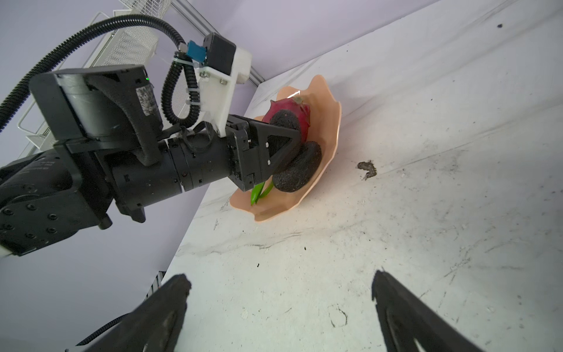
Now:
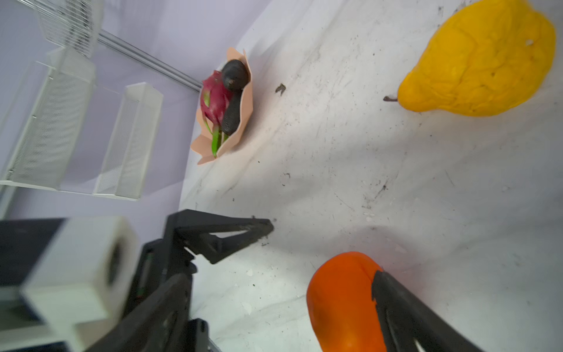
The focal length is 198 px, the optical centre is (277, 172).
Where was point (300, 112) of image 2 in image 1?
[393, 234]
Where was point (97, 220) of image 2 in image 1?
moved
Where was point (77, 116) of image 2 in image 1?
hidden
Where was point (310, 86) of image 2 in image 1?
[423, 207]
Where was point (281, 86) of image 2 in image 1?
[370, 166]
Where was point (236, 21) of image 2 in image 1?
[329, 31]
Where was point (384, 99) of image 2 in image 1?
out of view
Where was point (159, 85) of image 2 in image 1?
hidden
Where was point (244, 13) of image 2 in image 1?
[342, 26]
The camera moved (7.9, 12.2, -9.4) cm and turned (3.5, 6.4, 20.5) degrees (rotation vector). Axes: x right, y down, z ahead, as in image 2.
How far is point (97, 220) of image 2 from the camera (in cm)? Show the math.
Same point in image 1: it moved, so can't triangulate
Depth ≈ 9.7 cm
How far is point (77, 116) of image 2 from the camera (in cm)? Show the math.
Same point in image 1: hidden, so can't triangulate
Depth ≈ 51.8 cm
